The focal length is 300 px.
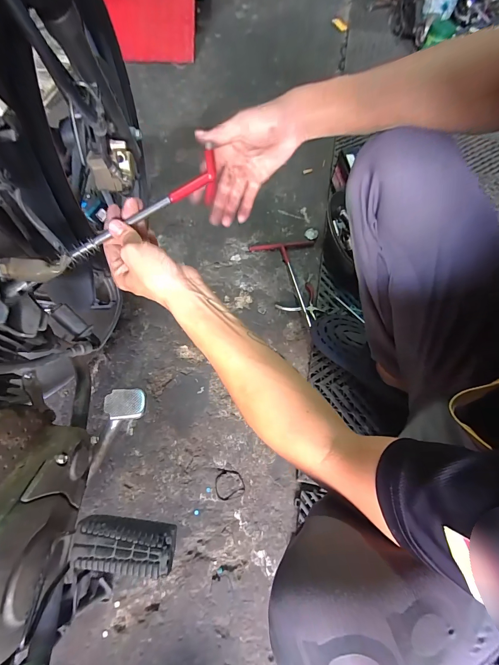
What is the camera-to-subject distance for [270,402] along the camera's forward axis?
0.292 meters

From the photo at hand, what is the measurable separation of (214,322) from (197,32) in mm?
1730

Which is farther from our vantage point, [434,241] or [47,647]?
[434,241]

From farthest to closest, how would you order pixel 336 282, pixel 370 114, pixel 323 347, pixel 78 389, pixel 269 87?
pixel 269 87, pixel 336 282, pixel 323 347, pixel 78 389, pixel 370 114

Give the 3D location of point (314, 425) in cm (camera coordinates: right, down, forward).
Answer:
(6.0, 8.9, 27.5)

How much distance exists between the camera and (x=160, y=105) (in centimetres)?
118.0

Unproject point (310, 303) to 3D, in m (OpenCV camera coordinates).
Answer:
(0.151, -0.066, 0.767)

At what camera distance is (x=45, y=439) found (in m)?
0.292

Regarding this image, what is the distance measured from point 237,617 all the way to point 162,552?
1.134 feet

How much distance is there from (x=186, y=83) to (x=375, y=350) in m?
1.301

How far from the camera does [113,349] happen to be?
2.258 ft

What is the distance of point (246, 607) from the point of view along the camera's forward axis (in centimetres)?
46.8

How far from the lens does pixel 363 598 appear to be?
7.37 inches

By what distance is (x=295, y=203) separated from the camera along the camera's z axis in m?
0.973

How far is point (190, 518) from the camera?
1.732 feet

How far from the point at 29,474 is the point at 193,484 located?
354 millimetres

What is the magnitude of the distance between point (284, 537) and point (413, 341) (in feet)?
1.346

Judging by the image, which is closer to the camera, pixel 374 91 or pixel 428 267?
pixel 374 91

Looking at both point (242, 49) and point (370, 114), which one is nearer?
point (370, 114)

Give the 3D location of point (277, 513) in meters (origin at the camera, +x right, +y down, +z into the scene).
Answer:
(0.053, 0.346, 0.538)

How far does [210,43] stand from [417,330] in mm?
1642

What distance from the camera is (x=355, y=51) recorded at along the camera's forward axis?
1.403 m

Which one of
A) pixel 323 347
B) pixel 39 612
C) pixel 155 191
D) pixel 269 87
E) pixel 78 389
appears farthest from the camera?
pixel 269 87
